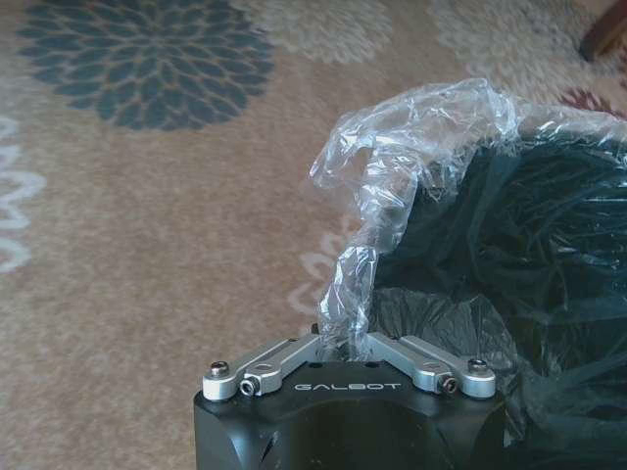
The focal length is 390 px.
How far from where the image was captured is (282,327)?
18.28 inches

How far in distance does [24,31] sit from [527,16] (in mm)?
1104

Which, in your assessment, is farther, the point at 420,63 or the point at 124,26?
the point at 420,63

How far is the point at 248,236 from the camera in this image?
50.6cm

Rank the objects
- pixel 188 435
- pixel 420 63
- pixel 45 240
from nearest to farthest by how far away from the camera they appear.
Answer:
pixel 188 435, pixel 45 240, pixel 420 63

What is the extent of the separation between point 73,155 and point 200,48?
281 millimetres

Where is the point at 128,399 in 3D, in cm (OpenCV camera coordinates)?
(-19.0, 16.3, 38.9)

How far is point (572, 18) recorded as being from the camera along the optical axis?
3.480 ft

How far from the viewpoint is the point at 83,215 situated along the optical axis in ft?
1.51

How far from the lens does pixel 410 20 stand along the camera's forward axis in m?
0.84

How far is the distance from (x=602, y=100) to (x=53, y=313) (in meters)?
1.15

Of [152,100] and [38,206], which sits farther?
[152,100]

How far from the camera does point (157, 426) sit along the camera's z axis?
0.39m

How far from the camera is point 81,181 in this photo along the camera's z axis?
0.48m

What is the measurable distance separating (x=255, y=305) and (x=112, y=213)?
0.21 metres

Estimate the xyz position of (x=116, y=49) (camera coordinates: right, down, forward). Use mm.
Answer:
(-308, -293, 589)

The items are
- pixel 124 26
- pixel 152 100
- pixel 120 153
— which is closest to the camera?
pixel 120 153

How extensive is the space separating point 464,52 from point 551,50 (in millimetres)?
282

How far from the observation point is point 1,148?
18.56 inches

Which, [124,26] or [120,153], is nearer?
[120,153]

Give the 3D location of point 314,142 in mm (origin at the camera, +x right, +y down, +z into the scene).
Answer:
(-1, -153, 609)

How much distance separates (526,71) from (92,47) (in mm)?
873

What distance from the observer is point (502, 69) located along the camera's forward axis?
852 mm
